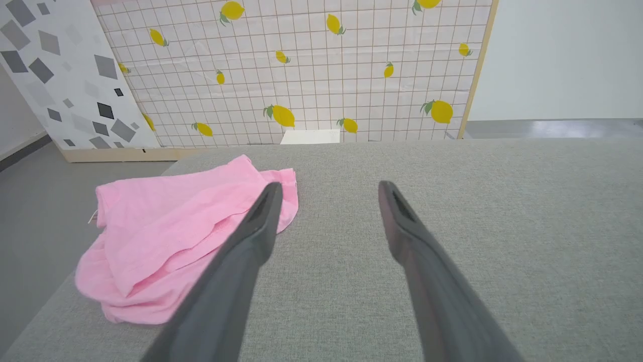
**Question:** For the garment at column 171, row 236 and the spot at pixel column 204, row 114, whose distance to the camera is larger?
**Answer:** The spot at pixel column 204, row 114.

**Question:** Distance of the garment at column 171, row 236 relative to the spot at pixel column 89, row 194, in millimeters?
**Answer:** 1111mm.

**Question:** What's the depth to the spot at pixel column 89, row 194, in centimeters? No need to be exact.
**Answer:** 98cm.

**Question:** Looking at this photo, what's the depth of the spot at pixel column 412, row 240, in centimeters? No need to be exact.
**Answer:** 9cm.

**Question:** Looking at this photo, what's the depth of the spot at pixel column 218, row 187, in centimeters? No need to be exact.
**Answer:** 27cm.

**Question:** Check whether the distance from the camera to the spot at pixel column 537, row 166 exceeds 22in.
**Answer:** No.

